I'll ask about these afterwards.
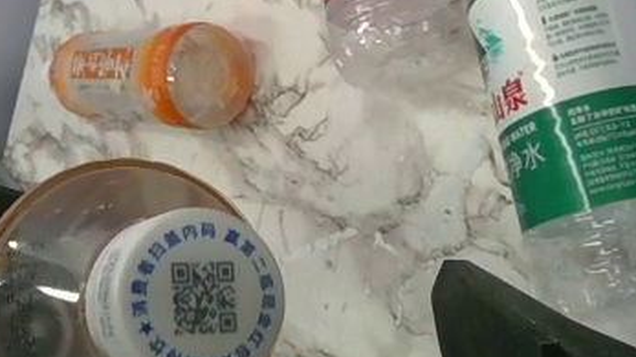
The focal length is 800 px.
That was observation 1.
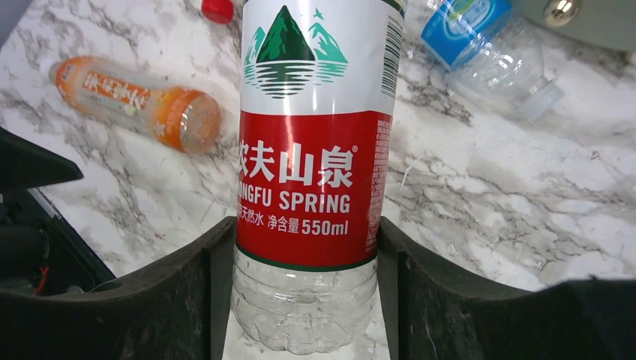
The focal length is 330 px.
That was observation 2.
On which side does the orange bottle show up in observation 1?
left
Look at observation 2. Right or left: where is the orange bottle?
left
